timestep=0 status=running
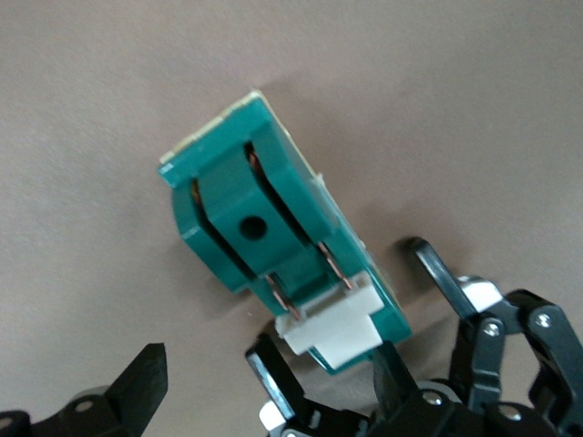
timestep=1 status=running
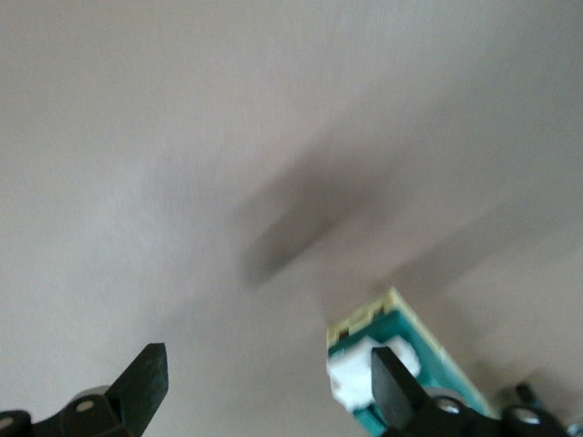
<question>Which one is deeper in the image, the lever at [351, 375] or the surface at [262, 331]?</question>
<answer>The surface at [262, 331].</answer>
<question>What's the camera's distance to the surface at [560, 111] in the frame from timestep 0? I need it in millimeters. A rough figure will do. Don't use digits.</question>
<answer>One hundred forty-six millimetres.</answer>
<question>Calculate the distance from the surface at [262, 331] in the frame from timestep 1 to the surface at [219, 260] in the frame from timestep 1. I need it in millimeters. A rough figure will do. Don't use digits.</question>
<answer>Fifty millimetres.</answer>
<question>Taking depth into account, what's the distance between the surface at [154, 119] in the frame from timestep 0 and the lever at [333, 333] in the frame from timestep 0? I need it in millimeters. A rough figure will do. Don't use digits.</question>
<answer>One hundred six millimetres.</answer>
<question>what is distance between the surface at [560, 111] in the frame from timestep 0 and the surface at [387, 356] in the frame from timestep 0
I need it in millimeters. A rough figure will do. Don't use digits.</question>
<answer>One hundred twenty-four millimetres.</answer>
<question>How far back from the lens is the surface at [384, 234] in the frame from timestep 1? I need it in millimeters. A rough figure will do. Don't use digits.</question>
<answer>One hundred seventy-six millimetres.</answer>
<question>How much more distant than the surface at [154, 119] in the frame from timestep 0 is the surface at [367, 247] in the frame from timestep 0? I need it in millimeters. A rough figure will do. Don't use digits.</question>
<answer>Thirty millimetres.</answer>
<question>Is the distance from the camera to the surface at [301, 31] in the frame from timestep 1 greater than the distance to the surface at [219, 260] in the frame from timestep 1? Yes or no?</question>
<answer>No.</answer>
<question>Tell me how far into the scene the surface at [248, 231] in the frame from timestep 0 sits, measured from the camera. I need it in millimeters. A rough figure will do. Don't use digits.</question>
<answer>One hundred seven millimetres.</answer>
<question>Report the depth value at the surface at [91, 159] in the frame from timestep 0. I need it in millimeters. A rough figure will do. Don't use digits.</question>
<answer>One hundred forty millimetres.</answer>
